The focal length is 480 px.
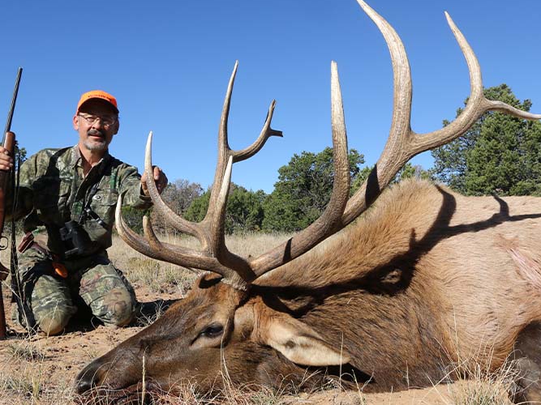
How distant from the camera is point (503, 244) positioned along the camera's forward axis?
3.38 m

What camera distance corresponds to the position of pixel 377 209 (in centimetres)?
378

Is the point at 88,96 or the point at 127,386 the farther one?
the point at 88,96

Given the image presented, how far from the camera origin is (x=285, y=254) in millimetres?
2973

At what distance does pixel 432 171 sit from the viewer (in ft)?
74.0

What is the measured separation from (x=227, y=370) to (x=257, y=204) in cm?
2447

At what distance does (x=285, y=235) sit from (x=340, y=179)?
12.4 metres

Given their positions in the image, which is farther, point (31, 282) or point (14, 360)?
point (31, 282)

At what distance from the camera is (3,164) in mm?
4070

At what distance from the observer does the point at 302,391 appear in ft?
8.91

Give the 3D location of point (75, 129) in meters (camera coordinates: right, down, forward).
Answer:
(-2.05, -0.77, 5.08)

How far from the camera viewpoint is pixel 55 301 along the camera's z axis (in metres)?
4.19

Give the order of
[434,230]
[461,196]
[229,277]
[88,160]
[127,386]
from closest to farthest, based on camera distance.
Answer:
1. [127,386]
2. [229,277]
3. [434,230]
4. [461,196]
5. [88,160]

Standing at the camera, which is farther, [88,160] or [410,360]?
[88,160]

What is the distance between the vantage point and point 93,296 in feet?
14.7

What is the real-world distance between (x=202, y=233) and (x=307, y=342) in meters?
0.96

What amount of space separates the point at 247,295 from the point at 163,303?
8.59ft

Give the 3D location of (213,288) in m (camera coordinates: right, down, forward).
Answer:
(-0.34, 0.52, 2.94)

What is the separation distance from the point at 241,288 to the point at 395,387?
40.9 inches

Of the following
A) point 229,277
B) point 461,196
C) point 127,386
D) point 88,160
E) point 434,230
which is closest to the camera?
point 127,386

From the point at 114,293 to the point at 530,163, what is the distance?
18184 millimetres

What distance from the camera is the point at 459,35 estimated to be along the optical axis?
3.31m

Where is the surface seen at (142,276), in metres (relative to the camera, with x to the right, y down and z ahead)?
(-1.79, 1.04, 6.85)
